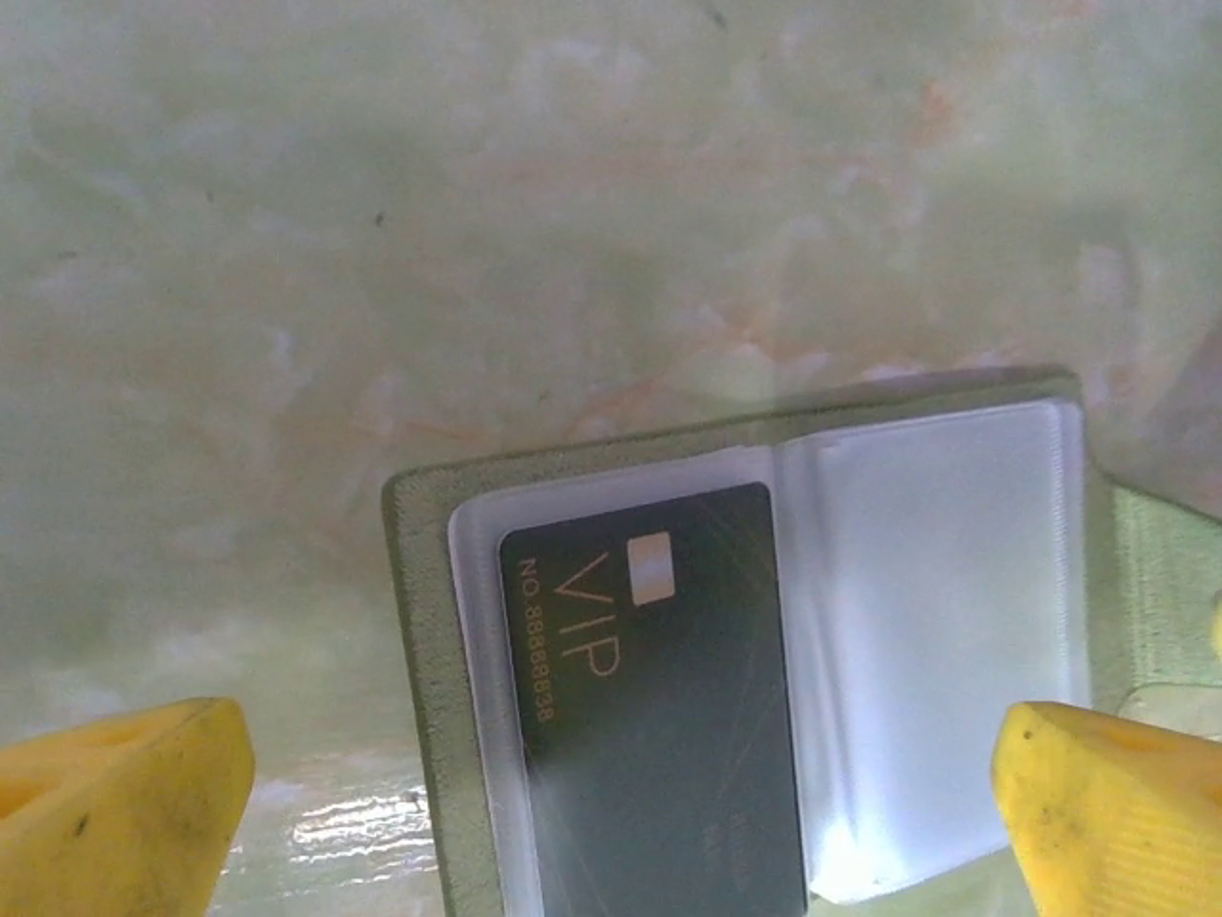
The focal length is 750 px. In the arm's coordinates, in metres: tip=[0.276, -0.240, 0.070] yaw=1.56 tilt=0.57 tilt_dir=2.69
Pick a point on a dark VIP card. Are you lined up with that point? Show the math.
Dark VIP card: pixel (642, 610)
Where the gripper would land: (570, 633)
Gap right in the picture ≈ 0.013 m
Gap up in the picture ≈ 0.004 m
Picture right, in the arm's axes = (cos(yaw), sin(yaw)) = (cos(1.56), sin(1.56)) = (0.011, 1.000)
Picture up, in the arm's axes = (-sin(yaw), cos(yaw)) = (-1.000, 0.011)
Move = gap right × picture right + gap up × picture up = 0.013 × (0.011, 1.000) + 0.004 × (-1.000, 0.011) = (-0.004, 0.013) m
Target = tip + move = (0.276, -0.240) + (-0.004, 0.013) = (0.272, -0.227) m
Length of the move = √((-0.004)² + 0.013²) = 0.014 m
Lined up (within 0.02 m)? 0.014 < 0.02, so yes
